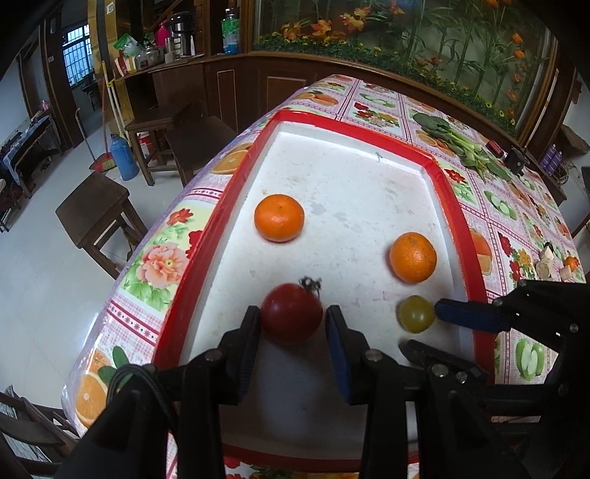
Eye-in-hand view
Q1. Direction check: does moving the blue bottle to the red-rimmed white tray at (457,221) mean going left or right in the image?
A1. right

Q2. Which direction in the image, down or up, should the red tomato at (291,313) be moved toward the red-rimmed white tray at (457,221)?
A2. up

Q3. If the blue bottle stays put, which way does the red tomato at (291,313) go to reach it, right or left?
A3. left

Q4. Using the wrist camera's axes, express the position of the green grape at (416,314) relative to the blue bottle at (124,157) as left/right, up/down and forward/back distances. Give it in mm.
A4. 1256 to the right / 715 down / 1029 back

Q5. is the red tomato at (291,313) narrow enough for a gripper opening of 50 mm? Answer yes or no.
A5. yes

